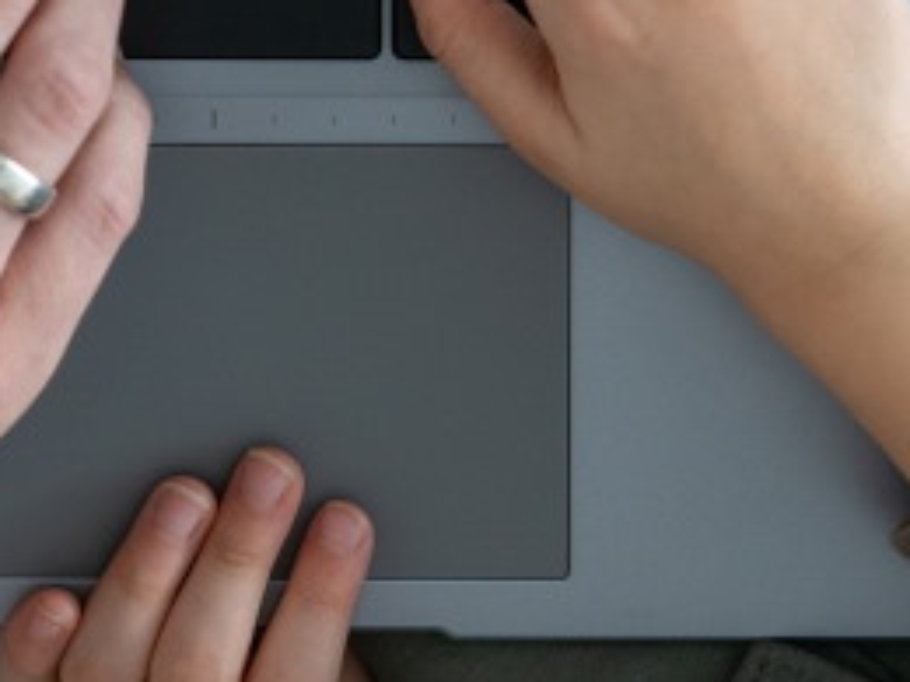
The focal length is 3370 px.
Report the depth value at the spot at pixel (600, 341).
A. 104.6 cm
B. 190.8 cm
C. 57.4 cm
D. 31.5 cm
C.
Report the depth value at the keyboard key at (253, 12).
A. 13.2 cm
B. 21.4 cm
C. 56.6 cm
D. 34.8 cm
C.
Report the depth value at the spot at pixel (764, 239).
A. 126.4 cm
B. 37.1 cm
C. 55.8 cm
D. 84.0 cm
C.
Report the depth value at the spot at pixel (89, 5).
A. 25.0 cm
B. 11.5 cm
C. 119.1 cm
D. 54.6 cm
D.
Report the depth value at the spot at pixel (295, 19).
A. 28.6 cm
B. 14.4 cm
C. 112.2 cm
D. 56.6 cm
D.
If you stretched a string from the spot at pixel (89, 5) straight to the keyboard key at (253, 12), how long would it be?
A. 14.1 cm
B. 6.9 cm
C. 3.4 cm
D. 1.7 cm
C.
